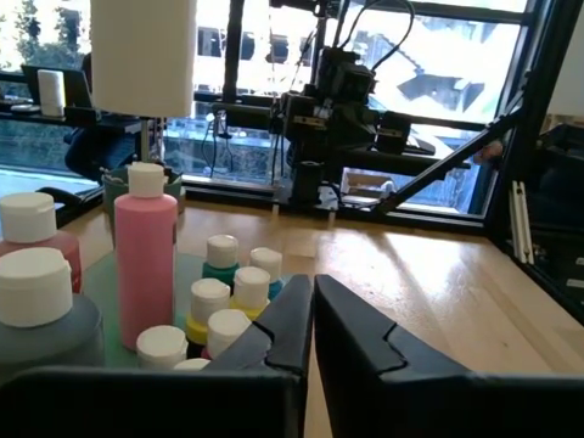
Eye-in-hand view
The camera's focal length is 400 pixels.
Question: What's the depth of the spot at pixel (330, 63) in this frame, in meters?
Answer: 0.63m

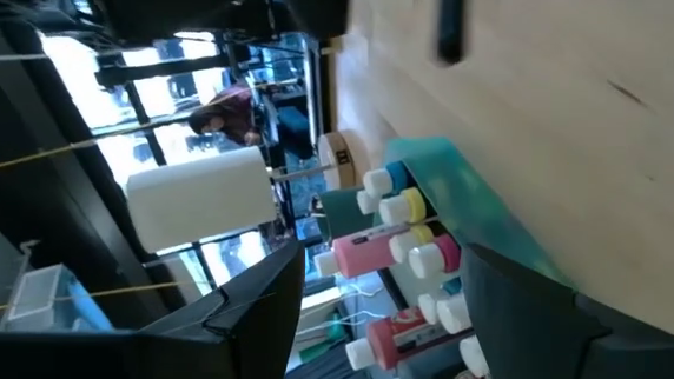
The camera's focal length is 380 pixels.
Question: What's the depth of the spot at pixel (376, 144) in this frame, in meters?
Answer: 0.62m

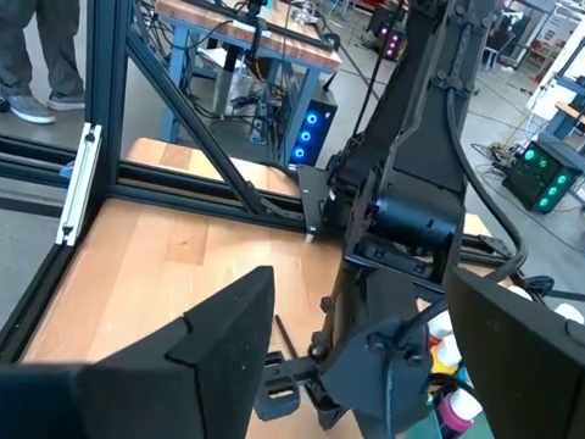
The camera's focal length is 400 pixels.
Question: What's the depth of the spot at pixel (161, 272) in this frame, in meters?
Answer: 0.50m

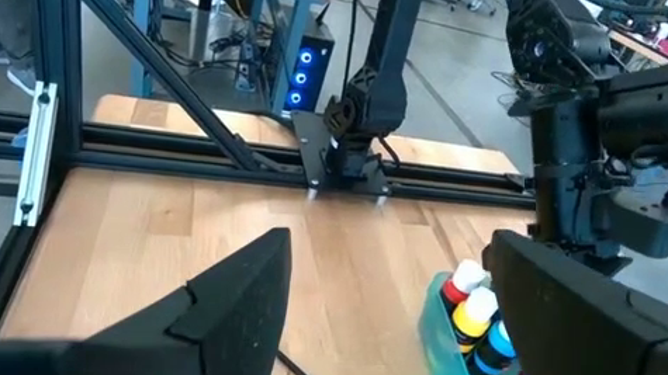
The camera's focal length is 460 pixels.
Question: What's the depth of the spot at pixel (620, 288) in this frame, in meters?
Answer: 0.07m

